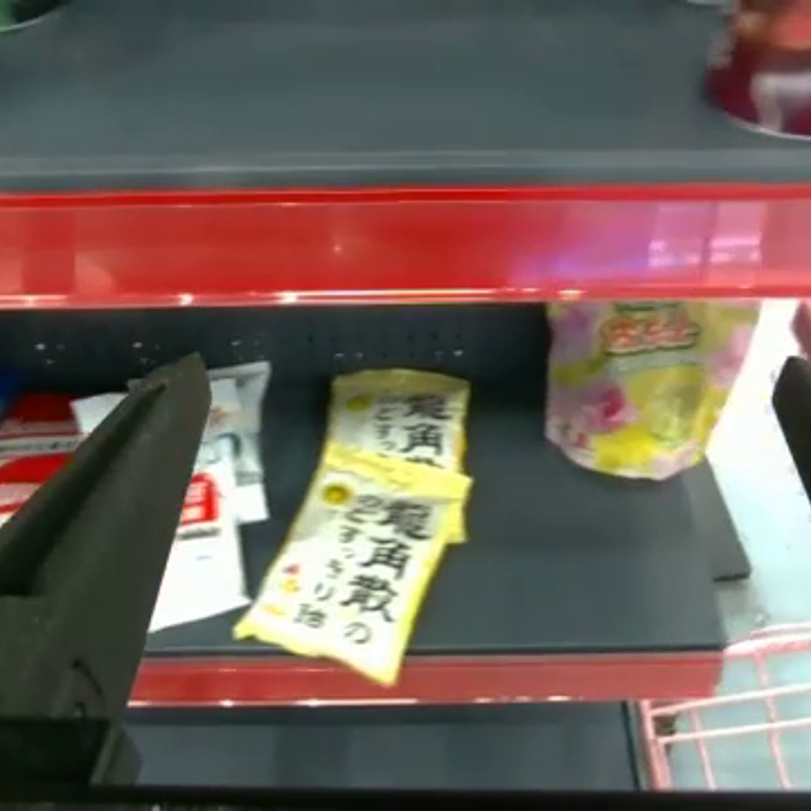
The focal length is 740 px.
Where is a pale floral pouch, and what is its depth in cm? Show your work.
Position in the image: (645, 386)
Edges: (548, 389), (733, 389)
Span in the image = 733 - 548 = 185 px
Real span ≈ 15.4 cm
Depth = focal length * real span / span in the image = 740 * 15.4 / 185 = 61.6 cm
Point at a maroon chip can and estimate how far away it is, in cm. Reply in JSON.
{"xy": [805, 59], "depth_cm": 24.4}
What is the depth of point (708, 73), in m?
0.29
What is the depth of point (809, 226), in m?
0.26
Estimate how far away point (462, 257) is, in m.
0.26
